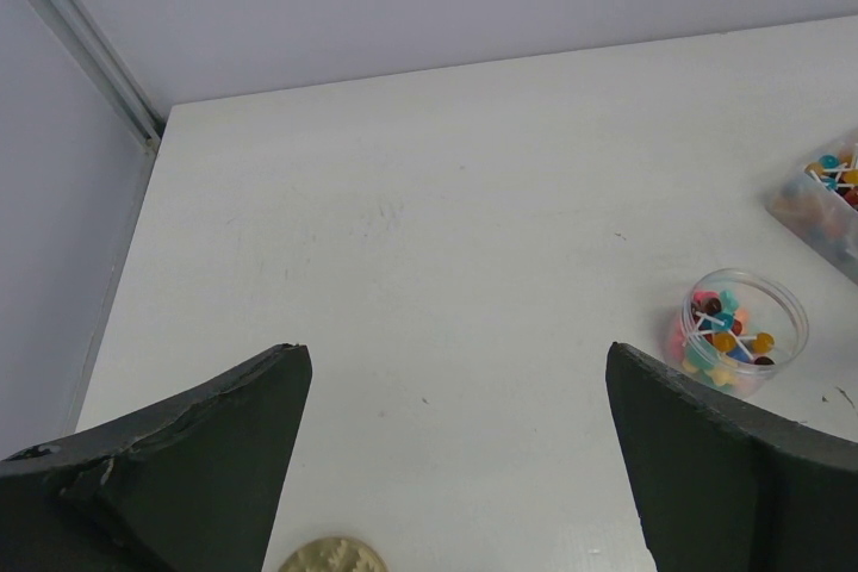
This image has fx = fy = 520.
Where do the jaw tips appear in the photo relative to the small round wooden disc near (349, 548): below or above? above
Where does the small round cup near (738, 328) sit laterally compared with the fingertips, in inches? 8.1 inches right
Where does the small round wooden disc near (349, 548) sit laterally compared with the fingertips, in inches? 2.9 inches left
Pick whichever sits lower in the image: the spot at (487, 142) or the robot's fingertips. the robot's fingertips
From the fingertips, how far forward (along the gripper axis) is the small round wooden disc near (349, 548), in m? about 0.009 metres
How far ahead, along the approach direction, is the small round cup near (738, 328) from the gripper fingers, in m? about 0.140 metres
